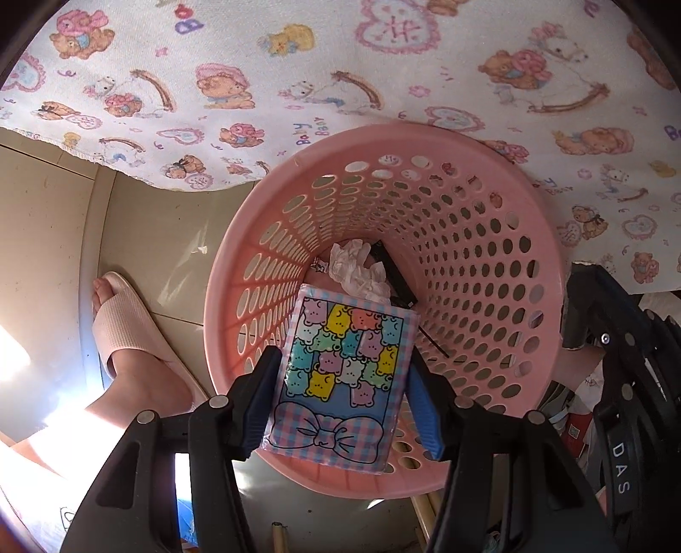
Prompt: Checking: how far is the point at (161, 414) from my camera right now? A rough figure will do.
Response: 235 mm.

Prompt: Between the point at (321, 420) and the point at (189, 223), what's closest to the camera?
Response: The point at (321, 420).

Prompt: Is the point at (467, 286) more than 120 mm from where the picture was taken? True or false?
Response: True.

